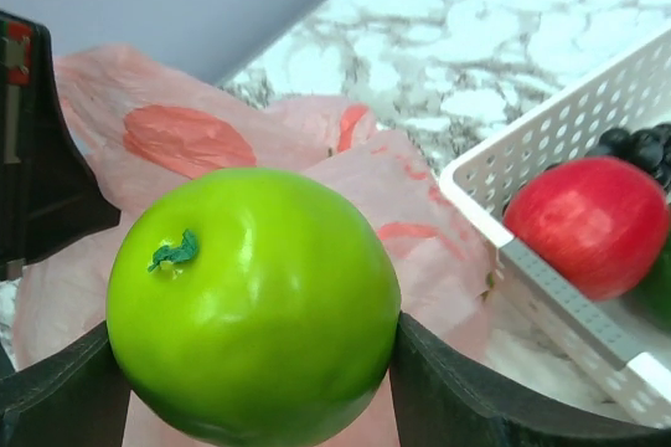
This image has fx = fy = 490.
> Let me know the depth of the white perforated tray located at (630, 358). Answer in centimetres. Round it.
About 21 centimetres.
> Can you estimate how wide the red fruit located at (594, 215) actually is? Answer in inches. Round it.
About 3 inches.
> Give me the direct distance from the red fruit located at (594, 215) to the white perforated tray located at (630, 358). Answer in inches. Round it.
About 3 inches.
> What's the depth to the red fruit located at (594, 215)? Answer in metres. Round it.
About 0.24 metres.
